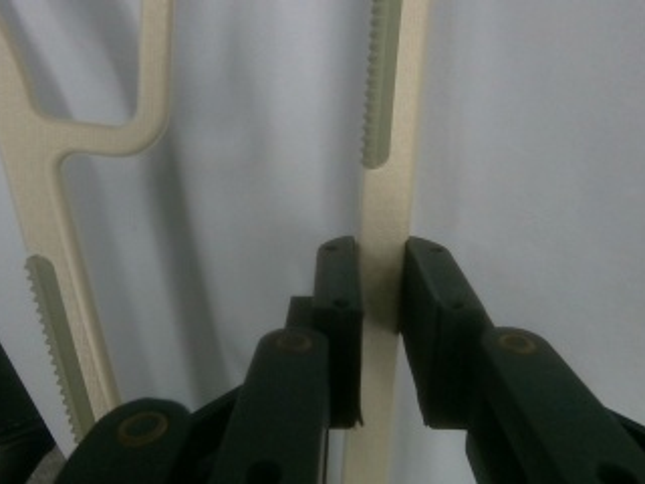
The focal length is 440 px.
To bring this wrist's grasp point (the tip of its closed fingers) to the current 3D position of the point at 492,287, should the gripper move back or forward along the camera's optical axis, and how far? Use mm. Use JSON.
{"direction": "forward", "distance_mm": 22}

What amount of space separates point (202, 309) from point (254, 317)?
1.6 centimetres

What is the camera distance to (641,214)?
0.128 meters

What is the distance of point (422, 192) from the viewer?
0.127m

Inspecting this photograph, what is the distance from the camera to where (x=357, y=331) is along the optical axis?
0.071 metres

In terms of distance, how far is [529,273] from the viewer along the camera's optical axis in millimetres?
133

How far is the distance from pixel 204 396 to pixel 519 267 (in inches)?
4.22

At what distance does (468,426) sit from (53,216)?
9.1 cm

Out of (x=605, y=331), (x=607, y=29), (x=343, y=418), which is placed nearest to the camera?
(x=343, y=418)

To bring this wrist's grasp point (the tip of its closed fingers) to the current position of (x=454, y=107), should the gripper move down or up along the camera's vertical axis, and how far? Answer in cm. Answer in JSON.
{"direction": "up", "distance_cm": 4.4}

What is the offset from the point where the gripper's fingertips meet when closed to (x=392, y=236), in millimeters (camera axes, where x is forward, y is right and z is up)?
(-20, 2, 8)

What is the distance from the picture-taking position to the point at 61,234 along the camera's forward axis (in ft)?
0.308

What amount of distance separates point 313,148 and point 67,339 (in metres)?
0.076

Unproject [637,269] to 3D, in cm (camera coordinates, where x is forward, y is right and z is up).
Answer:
(13.2, 9.8, -0.8)

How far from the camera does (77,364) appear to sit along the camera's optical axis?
9.8 cm

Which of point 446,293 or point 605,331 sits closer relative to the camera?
point 446,293

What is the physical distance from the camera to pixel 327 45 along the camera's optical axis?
0.117 meters

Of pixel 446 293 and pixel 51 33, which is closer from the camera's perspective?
pixel 446 293

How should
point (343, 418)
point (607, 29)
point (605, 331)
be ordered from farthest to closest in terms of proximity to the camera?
1. point (605, 331)
2. point (607, 29)
3. point (343, 418)

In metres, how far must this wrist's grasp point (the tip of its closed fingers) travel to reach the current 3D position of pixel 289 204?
0.032

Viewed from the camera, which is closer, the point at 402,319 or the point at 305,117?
the point at 402,319

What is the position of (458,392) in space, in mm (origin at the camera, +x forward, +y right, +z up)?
(71, 22, -25)

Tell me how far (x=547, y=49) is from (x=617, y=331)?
0.298 feet

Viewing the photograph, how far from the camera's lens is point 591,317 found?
13.6 centimetres

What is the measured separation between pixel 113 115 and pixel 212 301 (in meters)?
0.058

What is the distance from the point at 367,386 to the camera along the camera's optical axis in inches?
3.72

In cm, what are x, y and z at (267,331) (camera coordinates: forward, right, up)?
(13.7, -1.7, -2.8)
